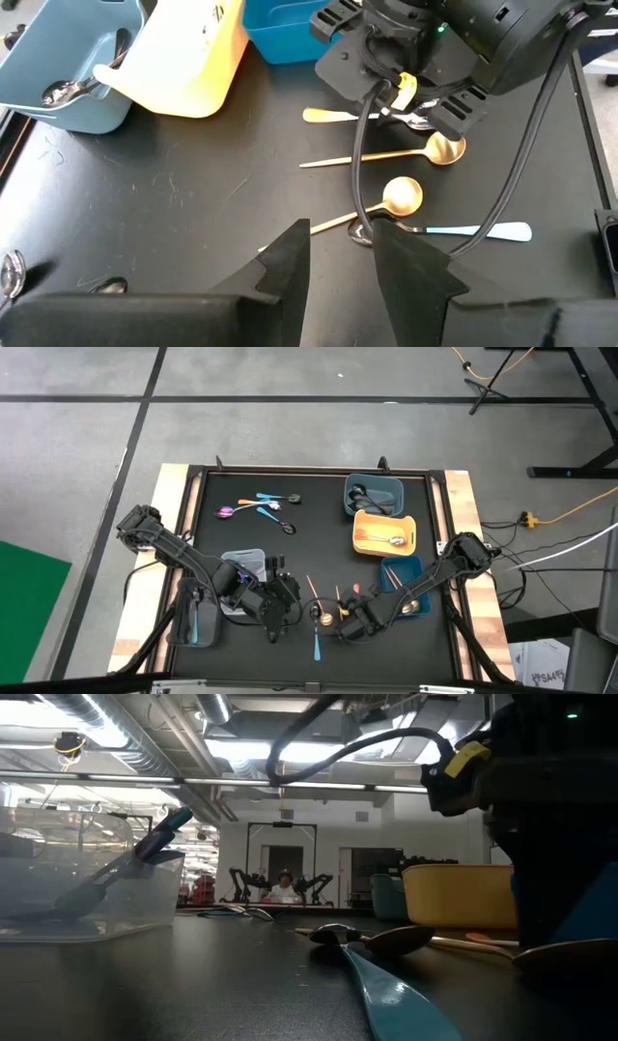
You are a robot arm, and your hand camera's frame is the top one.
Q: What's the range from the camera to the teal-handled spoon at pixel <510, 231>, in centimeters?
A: approximately 28.8 cm
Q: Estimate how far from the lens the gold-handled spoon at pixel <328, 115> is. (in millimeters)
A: approximately 375 mm
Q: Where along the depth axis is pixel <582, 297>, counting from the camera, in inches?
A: approximately 10.4 in
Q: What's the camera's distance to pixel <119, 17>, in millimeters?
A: approximately 462 mm
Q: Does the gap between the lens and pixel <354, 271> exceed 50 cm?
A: no
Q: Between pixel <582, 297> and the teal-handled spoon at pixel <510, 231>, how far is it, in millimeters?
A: approximately 74 mm
